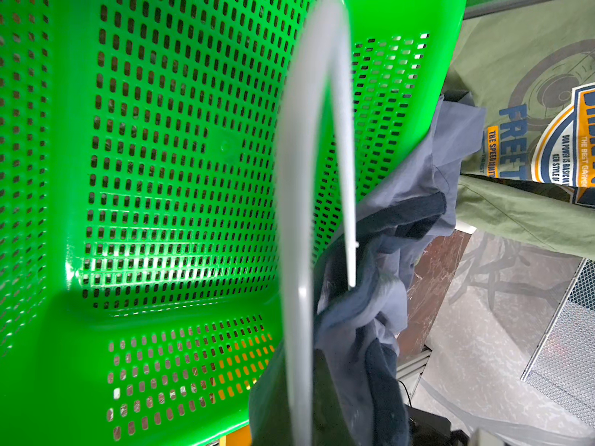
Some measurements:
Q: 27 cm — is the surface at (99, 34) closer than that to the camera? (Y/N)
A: Y.
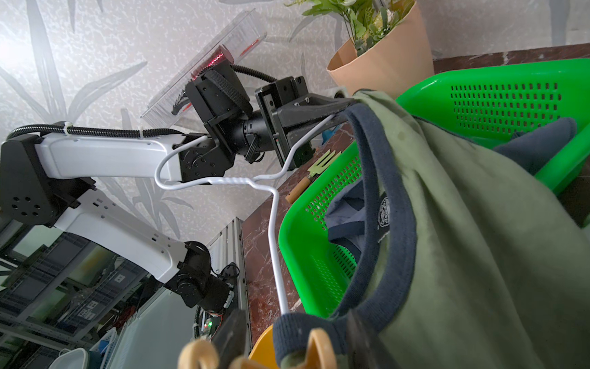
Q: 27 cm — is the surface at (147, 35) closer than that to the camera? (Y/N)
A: N.
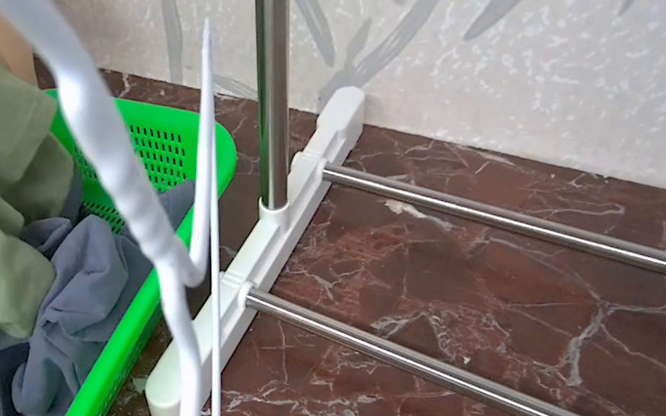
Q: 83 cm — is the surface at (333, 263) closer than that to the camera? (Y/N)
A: Y.
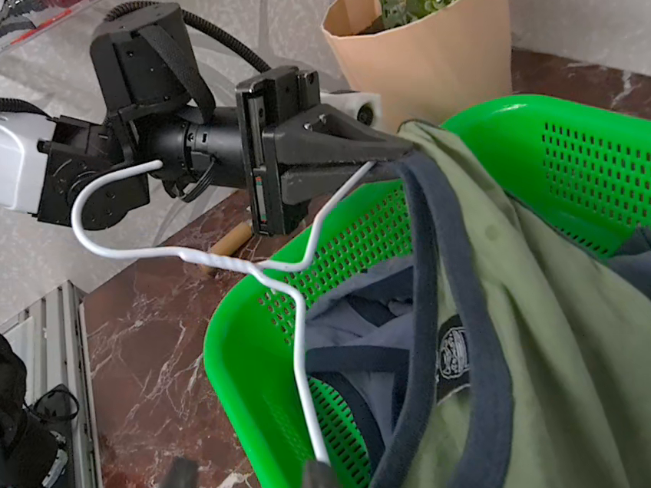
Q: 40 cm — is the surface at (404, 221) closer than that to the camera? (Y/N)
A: N.
